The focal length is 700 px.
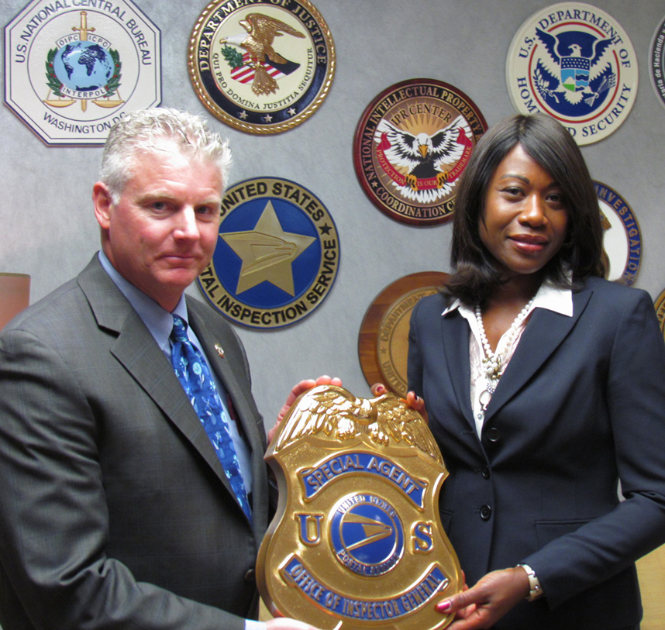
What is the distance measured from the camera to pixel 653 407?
49.6 inches

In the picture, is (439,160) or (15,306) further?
(439,160)

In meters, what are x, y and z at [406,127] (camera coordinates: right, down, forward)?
(0.29, -0.73, 2.71)

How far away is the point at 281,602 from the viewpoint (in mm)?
1121

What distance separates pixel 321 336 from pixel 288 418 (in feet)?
4.57

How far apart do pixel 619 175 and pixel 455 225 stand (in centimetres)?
165

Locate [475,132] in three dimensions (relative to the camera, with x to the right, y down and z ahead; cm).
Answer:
(56, -71, 274)

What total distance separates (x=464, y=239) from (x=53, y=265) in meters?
1.62

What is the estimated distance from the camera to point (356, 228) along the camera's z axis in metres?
2.68

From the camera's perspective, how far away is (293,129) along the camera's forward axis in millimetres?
2627

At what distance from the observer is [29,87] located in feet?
8.10

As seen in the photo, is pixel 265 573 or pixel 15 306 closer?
pixel 265 573

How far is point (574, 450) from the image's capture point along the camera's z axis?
1300mm

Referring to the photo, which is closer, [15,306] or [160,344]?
[160,344]

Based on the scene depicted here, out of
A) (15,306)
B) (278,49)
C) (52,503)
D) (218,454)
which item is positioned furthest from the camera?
(278,49)

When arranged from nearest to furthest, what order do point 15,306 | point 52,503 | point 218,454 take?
point 52,503, point 218,454, point 15,306

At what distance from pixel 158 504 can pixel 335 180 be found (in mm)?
1783

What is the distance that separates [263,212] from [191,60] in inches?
23.7

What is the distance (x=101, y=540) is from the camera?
41.0 inches

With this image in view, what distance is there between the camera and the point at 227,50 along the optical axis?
101 inches

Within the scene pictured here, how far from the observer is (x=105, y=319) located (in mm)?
1158

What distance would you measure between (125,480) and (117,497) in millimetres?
29

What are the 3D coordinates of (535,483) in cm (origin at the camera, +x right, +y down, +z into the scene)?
(38, 31, 130)
